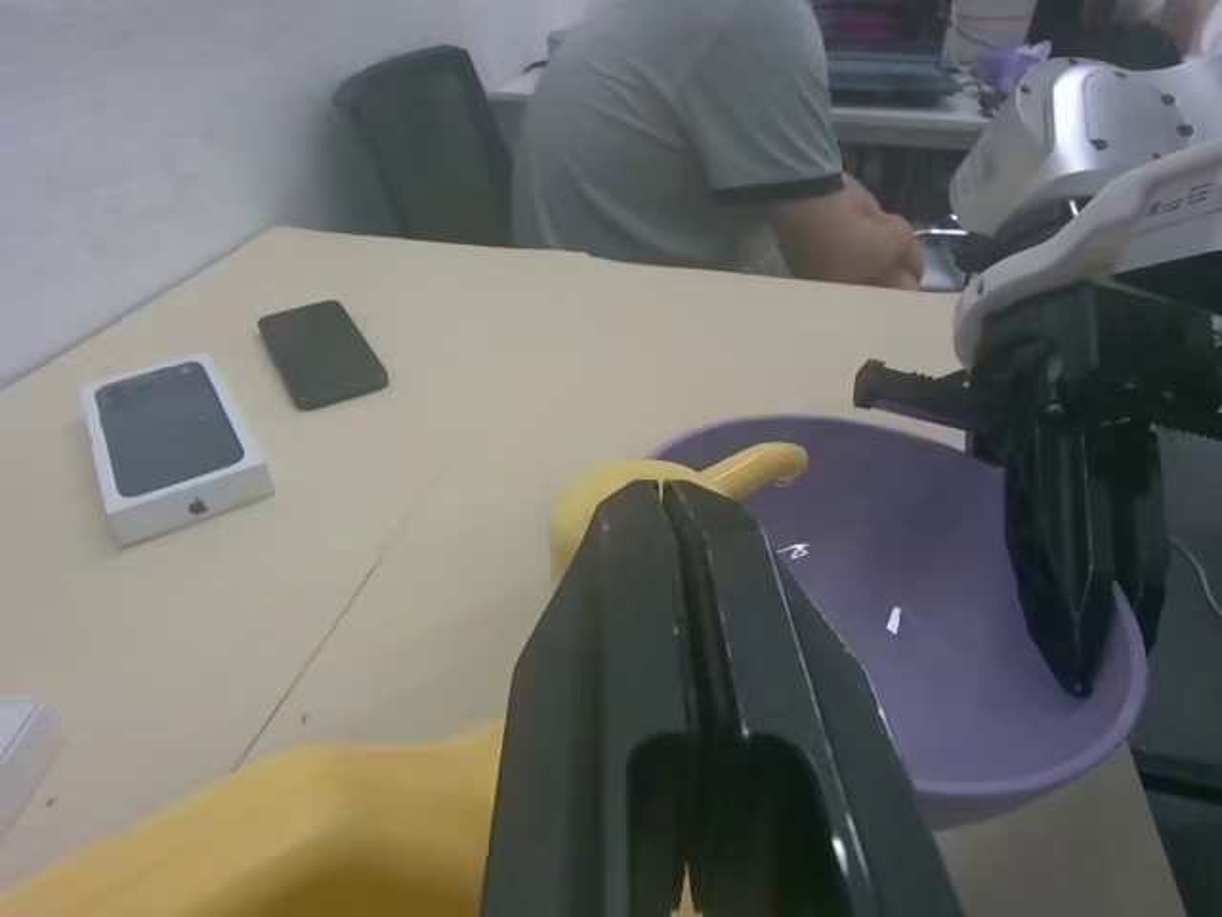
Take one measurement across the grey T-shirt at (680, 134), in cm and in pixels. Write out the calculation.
Physical size ≈ 36.5 cm
Endpoints: (522, 134), (833, 134)
Apparent size = 833 - 522 = 311 px
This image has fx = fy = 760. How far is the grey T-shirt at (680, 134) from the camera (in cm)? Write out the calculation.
Depth = focal length × physical size / apparent size = 760 × 36.5 / 311 = 89.2 cm
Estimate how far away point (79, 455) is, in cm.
47.9
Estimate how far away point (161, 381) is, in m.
0.489
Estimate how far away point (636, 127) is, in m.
0.842
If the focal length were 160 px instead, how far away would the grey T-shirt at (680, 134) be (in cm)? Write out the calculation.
Depth = focal length × physical size / apparent size = 160 × 36.5 / 311 = 18.8 cm
